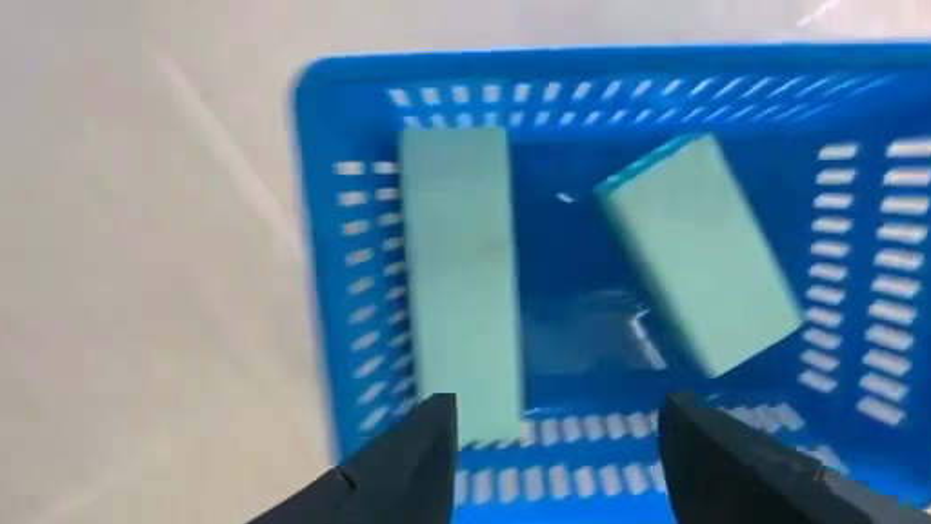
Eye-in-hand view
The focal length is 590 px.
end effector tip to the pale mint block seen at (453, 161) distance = 81 mm
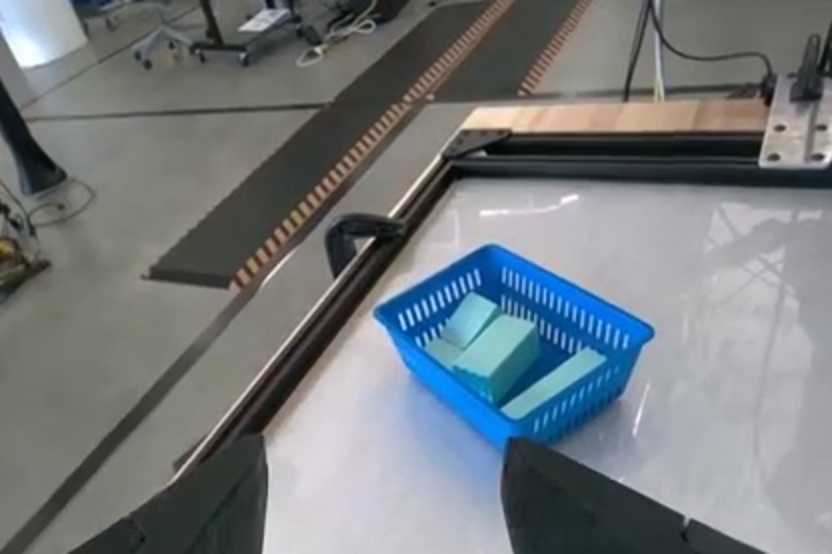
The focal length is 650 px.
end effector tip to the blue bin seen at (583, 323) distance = 364 mm
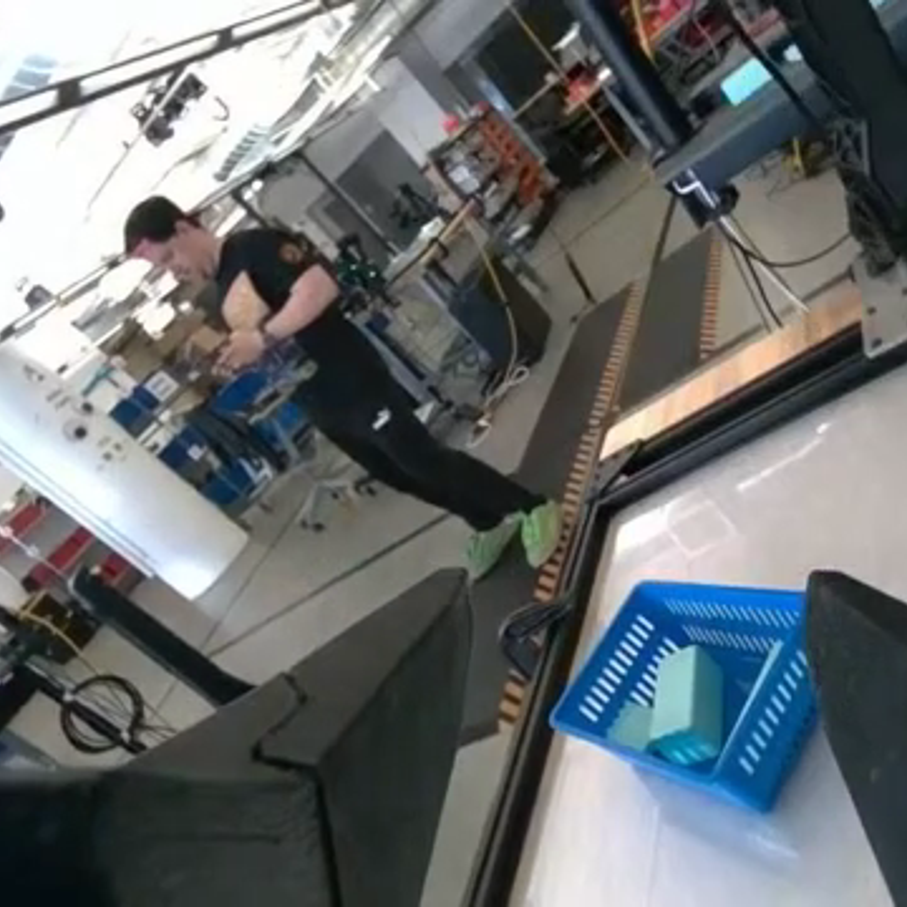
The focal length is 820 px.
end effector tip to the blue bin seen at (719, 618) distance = 411 mm
